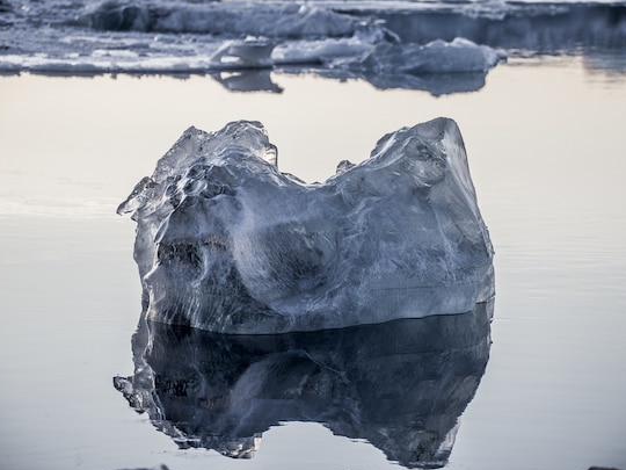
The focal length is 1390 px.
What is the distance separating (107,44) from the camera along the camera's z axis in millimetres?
21331

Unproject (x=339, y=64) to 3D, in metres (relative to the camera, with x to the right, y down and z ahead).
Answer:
(0.35, -2.29, 18.67)

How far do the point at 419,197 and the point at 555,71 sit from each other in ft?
37.6

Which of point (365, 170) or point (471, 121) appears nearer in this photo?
point (365, 170)

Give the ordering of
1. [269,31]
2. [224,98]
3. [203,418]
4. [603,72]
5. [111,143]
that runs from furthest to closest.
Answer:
1. [269,31]
2. [603,72]
3. [224,98]
4. [111,143]
5. [203,418]

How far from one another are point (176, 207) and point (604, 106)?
340 inches

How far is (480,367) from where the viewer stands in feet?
19.2

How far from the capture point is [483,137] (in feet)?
39.7

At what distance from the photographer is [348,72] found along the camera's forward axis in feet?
58.8

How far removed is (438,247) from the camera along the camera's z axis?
260 inches

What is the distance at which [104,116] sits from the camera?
44.3 ft

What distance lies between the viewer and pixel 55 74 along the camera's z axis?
1710 cm

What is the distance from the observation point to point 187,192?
652 centimetres

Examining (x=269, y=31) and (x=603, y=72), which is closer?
(x=603, y=72)

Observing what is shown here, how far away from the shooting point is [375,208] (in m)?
6.66

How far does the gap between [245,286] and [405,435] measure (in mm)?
1488

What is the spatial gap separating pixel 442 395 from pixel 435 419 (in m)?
0.34

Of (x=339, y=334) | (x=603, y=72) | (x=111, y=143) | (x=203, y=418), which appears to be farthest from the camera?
(x=603, y=72)

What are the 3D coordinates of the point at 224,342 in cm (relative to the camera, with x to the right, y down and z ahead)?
(-40, 48, 619)

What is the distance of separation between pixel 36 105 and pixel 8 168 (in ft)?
12.8

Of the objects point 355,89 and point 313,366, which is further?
point 355,89

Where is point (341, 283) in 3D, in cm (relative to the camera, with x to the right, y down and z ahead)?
(13, 22, 640)

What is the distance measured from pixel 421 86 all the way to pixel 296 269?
32.7 feet
